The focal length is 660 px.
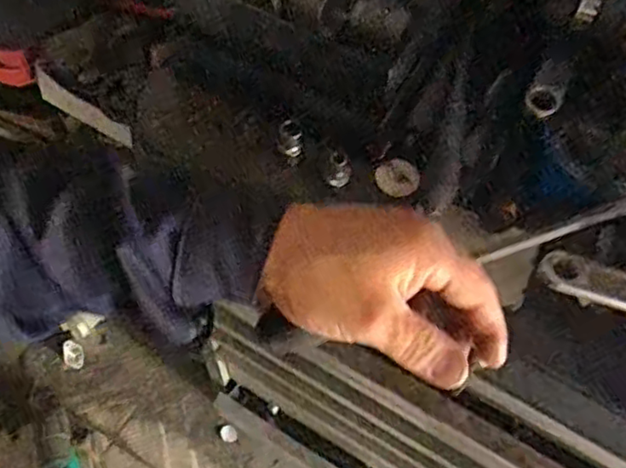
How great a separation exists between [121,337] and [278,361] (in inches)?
32.14

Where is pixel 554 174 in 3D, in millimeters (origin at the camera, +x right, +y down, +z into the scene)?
(182, -44, 505)

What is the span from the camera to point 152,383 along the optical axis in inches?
58.89

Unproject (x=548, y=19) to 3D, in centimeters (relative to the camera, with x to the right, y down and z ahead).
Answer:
(17.3, -15.9, 49.7)

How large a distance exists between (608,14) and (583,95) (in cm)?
5.7

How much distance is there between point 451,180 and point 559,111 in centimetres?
10.2

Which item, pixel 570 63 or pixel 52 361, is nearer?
pixel 570 63

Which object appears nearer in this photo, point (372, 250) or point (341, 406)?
point (372, 250)

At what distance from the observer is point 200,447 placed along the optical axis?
1415 mm

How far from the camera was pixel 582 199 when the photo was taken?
494mm

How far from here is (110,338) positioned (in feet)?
4.982

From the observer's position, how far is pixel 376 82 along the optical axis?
20.90 inches

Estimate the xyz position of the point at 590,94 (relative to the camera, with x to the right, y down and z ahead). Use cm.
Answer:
(20.3, -10.2, 49.2)

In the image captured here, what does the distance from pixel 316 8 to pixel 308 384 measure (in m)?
0.482

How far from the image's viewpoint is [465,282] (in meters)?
0.348

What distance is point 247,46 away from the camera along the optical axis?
0.511 m

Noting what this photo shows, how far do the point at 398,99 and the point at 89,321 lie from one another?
1.165 meters

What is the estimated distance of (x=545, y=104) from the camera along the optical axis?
1.661ft

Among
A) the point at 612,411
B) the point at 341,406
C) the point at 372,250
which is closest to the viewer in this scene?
the point at 372,250

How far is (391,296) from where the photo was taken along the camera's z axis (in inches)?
12.65

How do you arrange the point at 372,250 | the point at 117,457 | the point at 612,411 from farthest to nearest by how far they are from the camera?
the point at 117,457, the point at 612,411, the point at 372,250

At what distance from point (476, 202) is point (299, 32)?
7.58 inches

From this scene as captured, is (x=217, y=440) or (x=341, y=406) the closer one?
(x=341, y=406)
